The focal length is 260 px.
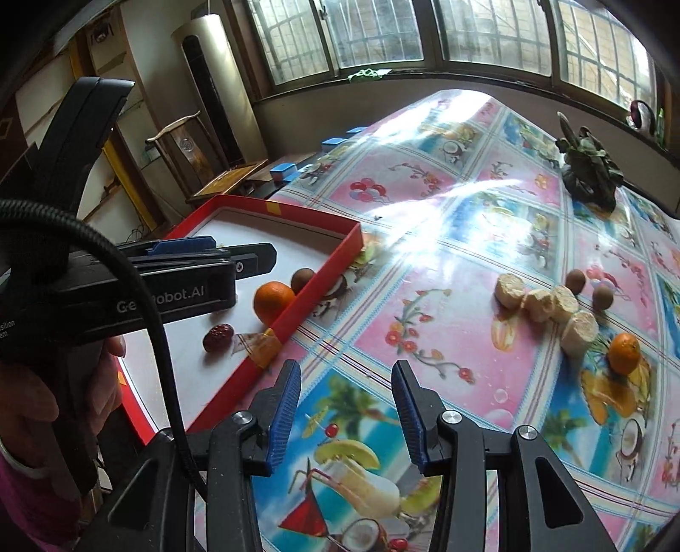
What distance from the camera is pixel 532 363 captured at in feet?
0.48

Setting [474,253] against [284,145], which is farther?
[284,145]

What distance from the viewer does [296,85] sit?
1362 mm

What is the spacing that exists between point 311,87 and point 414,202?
60.56 inches

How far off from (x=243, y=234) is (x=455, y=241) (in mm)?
246

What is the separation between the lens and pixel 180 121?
1.10m

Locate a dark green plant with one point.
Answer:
(588,169)

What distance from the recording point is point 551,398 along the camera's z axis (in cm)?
12.7

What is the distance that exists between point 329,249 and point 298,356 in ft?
0.38

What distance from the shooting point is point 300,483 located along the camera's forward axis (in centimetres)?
13.3

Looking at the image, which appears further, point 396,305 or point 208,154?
point 208,154

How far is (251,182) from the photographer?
4.245 ft

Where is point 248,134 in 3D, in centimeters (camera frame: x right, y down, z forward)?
(-66.5, -119.2, 150.6)

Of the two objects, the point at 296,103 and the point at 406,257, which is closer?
the point at 406,257

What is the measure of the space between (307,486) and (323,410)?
0.05m

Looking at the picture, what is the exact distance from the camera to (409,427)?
8.2cm

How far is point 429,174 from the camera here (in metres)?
0.31

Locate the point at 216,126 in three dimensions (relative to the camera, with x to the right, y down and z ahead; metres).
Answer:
(-0.866, -1.206, 1.350)
